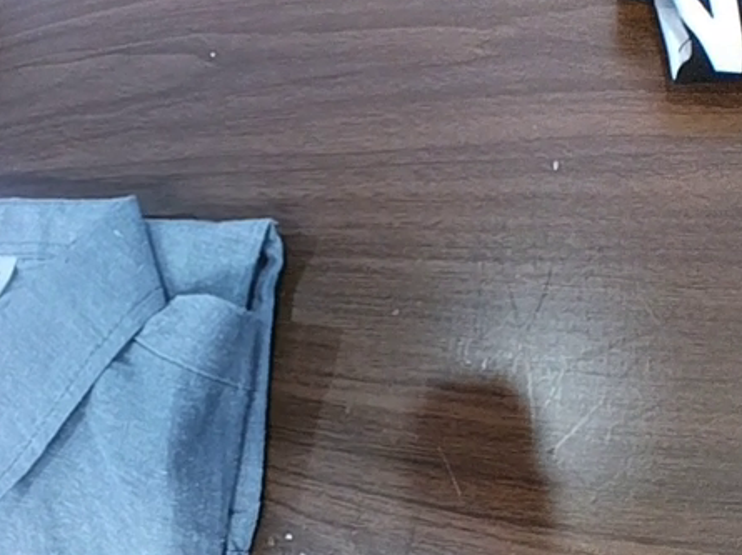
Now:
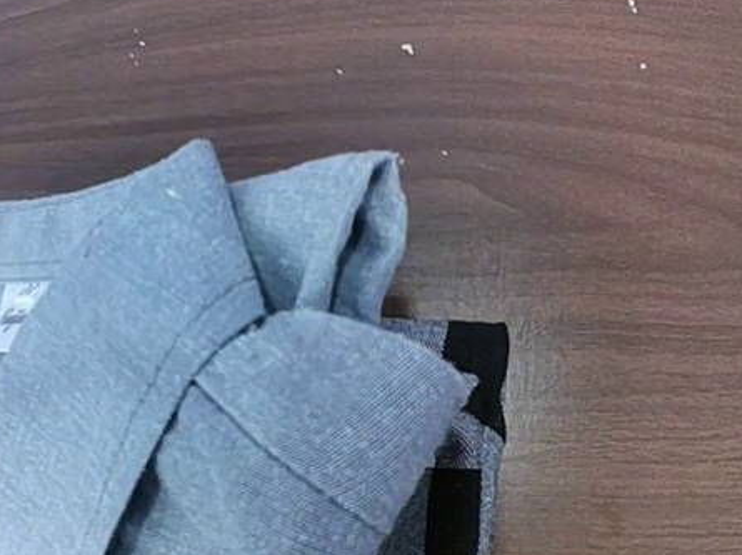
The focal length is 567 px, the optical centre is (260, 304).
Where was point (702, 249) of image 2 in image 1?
out of view
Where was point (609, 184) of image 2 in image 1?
out of view
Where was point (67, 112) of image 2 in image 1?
out of view
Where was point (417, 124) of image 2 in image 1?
out of view
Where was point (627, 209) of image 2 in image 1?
out of view
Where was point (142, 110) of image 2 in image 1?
out of view
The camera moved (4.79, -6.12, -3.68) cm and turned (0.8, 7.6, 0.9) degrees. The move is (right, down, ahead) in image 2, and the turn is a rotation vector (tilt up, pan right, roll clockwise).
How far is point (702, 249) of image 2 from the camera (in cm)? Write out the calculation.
In image 1: out of view, so can't triangulate
Depth ≈ 17.2 cm
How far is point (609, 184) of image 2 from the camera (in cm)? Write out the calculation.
In image 1: out of view, so can't triangulate
Depth ≈ 18.9 cm
